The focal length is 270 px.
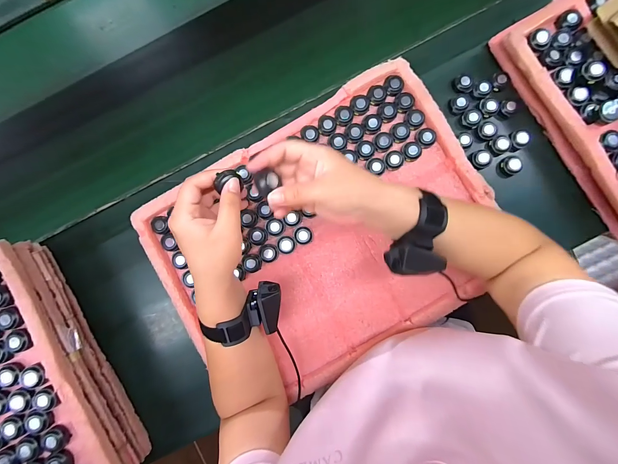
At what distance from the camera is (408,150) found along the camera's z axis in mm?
417

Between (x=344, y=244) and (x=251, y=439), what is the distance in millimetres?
276

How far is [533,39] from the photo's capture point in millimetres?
399

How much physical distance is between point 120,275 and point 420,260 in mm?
471

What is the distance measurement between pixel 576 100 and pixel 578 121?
0.034 m

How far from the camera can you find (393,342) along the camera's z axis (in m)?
0.353

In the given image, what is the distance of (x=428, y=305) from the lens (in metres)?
0.407

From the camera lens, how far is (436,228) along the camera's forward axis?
0.286m

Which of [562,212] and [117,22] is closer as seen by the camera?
[562,212]

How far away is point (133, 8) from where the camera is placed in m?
0.518

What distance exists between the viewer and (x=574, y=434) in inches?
6.95

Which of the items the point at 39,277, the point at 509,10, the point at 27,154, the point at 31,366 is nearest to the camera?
the point at 31,366

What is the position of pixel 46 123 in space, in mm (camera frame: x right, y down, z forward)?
(-476, -196, 489)

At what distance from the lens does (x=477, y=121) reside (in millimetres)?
429

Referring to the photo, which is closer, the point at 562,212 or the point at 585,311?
the point at 585,311

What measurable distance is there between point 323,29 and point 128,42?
1.295 ft

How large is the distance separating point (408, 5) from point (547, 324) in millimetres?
539

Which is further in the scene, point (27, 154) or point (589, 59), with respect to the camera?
point (27, 154)

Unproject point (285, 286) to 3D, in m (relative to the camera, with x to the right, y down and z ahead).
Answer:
(-0.037, 0.087, 0.430)

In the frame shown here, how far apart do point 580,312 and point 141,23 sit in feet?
2.604

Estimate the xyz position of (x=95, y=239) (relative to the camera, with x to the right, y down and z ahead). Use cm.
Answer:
(-36.5, 1.3, 46.0)

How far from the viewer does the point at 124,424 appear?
40.9 centimetres

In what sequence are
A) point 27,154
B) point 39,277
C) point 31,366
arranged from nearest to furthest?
point 31,366, point 39,277, point 27,154
